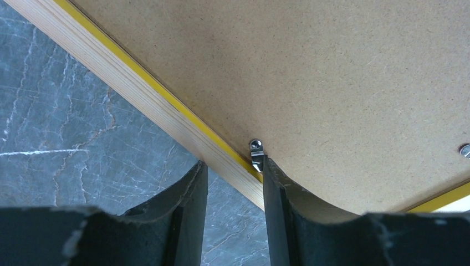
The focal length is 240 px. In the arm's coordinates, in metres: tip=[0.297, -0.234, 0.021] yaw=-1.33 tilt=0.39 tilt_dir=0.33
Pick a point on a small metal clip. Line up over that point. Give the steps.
Small metal clip: pixel (256, 149)
Where the gripper would land: (235, 163)
Gap right in the image: about 0.013 m
Gap up in the image: about 0.007 m
Image right, in the arm's axes = (cos(yaw), sin(yaw)) = (cos(-1.33), sin(-1.33)) = (0.238, -0.971)
Image up, in the arm's axes = (-sin(yaw), cos(yaw)) = (0.971, 0.238)
Move = gap right * image right + gap up * image up = 0.013 * (0.238, -0.971) + 0.007 * (0.971, 0.238) = (0.010, -0.011) m
New position = tip + move = (0.297, -0.234) + (0.010, -0.011) = (0.307, -0.245) m
Distance to move = sqrt(0.010^2 + (-0.011)^2) = 0.015 m
Already lined up (within 0.02 m)? 0.015 < 0.02, so yes
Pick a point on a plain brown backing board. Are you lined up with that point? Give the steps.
Plain brown backing board: pixel (330, 77)
Where the gripper would land: (235, 163)
Gap right in the image: about 0.051 m
Gap up in the image: about 0.052 m
Image right, in the arm's axes = (cos(yaw), sin(yaw)) = (cos(-1.33), sin(-1.33)) = (0.238, -0.971)
Image up, in the arm's axes = (-sin(yaw), cos(yaw)) = (0.971, 0.238)
Move = gap right * image right + gap up * image up = 0.051 * (0.238, -0.971) + 0.052 * (0.971, 0.238) = (0.063, -0.037) m
New position = tip + move = (0.297, -0.234) + (0.063, -0.037) = (0.360, -0.271) m
Distance to move = sqrt(0.063^2 + (-0.037)^2) = 0.073 m
Lined up (within 0.02 m)? 0.073 >= 0.02, so no
